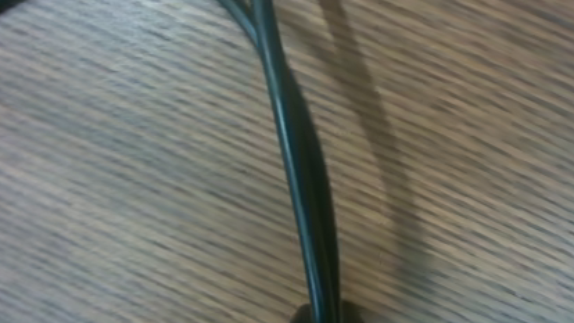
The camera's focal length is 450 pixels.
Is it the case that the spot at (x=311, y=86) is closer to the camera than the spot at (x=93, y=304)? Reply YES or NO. YES
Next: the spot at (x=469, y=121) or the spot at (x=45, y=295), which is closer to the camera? the spot at (x=469, y=121)
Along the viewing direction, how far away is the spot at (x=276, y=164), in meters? 0.090 m
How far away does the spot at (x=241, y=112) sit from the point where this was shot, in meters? 0.089 m
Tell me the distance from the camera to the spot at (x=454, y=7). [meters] 0.076 m
